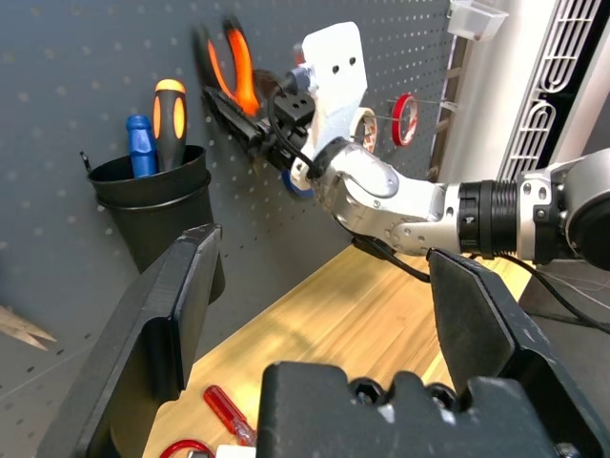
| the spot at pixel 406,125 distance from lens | 0.67m |
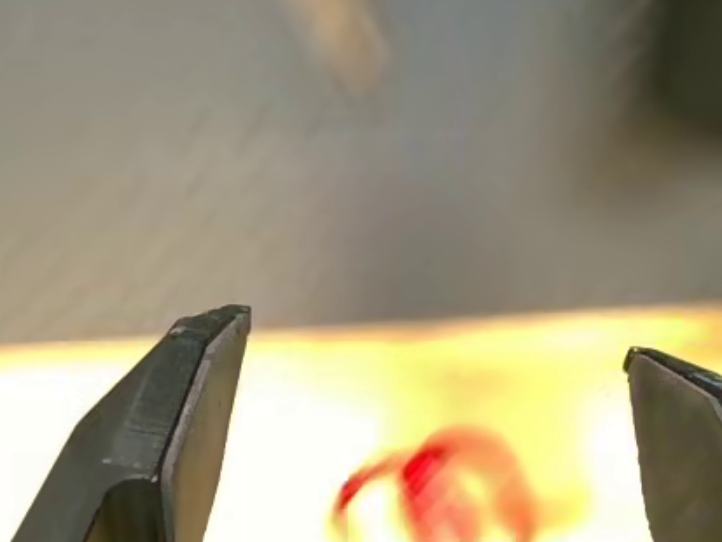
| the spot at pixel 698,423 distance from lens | 0.10m |
